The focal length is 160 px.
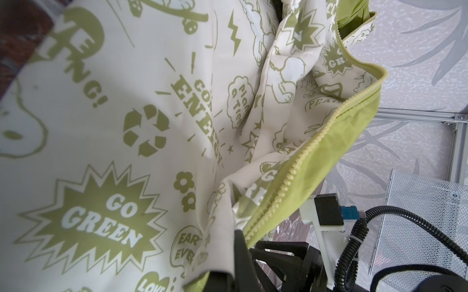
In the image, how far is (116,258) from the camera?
97 millimetres

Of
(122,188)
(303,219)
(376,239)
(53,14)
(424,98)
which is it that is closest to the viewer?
(53,14)

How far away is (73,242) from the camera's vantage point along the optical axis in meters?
0.082

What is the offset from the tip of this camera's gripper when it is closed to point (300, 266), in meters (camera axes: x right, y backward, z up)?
(0.081, -0.101, -0.084)

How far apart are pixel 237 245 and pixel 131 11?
12.1 cm

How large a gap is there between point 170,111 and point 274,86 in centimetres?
11.5

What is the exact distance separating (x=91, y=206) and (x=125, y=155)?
0.029 m

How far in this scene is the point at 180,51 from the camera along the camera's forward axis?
0.333 ft

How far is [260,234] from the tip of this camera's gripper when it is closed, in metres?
0.020

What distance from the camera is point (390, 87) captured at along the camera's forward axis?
63.5 cm

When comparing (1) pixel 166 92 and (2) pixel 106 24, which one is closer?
(2) pixel 106 24

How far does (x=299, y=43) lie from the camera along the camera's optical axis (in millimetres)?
190

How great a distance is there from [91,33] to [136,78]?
0.078 feet

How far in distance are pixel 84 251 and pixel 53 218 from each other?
23 mm

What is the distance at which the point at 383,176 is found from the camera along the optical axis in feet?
2.218

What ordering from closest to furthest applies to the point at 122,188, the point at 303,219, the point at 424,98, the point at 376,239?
the point at 122,188, the point at 303,219, the point at 376,239, the point at 424,98

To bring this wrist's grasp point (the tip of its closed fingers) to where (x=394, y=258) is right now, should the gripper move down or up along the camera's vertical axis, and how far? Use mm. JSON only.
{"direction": "down", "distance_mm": 313}

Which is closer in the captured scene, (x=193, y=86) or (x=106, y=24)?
(x=106, y=24)

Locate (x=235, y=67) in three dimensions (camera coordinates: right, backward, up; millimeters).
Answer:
(2, -154, 69)

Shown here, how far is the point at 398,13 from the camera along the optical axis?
43.4 centimetres

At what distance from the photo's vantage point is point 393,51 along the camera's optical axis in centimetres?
52.0

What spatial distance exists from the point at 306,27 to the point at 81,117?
0.219 m

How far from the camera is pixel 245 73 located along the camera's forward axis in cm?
16.6

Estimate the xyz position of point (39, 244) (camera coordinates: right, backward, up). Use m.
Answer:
(-0.088, -0.074, -0.042)

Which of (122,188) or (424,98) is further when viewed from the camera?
(424,98)

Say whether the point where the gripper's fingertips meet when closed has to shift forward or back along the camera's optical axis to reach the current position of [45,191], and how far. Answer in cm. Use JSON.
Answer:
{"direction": "back", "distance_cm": 2.1}

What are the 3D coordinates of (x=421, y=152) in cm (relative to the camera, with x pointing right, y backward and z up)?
(73.7, -64.0, -2.4)
